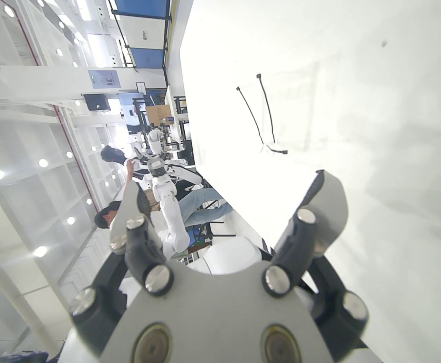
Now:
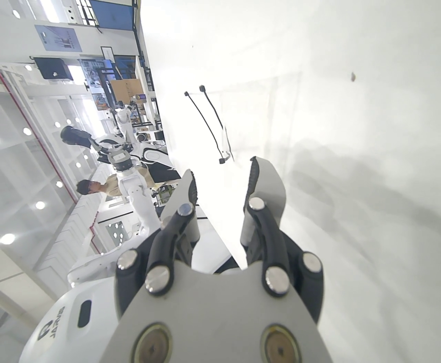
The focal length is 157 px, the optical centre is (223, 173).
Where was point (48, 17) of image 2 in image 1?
[96, 64]
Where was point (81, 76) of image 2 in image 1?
[118, 107]
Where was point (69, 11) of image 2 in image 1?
[113, 58]
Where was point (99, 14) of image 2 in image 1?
[136, 58]
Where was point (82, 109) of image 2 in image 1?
[114, 135]
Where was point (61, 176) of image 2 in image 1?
[91, 194]
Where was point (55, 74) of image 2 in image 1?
[98, 106]
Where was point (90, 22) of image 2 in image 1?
[128, 65]
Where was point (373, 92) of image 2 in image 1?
[402, 48]
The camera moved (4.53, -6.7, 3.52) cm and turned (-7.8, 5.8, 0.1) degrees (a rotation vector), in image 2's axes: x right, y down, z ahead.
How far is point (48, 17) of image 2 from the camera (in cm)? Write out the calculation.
In image 1: (96, 64)
Lens distortion: too large to triangulate
Depth by eye ≈ 352.2 cm
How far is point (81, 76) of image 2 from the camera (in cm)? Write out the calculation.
In image 1: (118, 107)
Lens distortion: too large to triangulate
Depth by eye ≈ 435.2 cm
